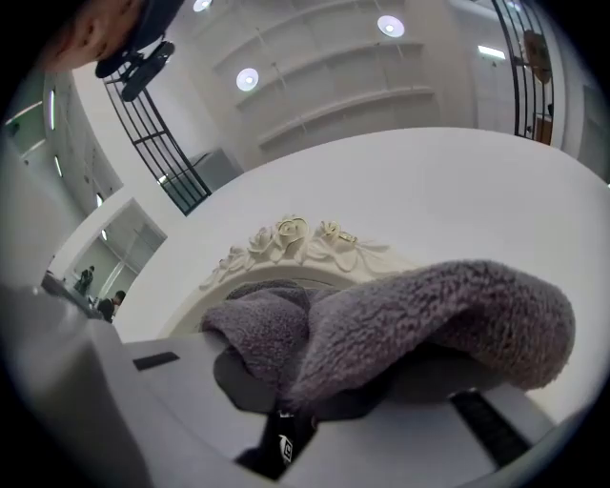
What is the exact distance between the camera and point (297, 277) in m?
0.189

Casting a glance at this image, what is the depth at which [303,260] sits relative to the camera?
0.572 ft

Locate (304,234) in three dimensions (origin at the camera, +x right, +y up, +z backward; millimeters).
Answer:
(-3, 9, -187)

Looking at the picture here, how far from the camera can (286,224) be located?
0.202 meters

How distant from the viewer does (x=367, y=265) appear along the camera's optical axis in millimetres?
133

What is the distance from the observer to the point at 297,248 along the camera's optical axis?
0.601 feet

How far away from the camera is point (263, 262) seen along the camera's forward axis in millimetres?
206

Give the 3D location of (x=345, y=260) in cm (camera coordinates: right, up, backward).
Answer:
(4.0, -2.0, -14.6)

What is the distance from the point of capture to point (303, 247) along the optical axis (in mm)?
180

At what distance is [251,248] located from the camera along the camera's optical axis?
214mm

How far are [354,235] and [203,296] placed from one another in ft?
0.846

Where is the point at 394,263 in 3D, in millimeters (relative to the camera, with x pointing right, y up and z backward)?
(80, -20, -120)

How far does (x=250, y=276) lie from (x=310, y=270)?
0.102 meters

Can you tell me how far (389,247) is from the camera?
0.454 ft
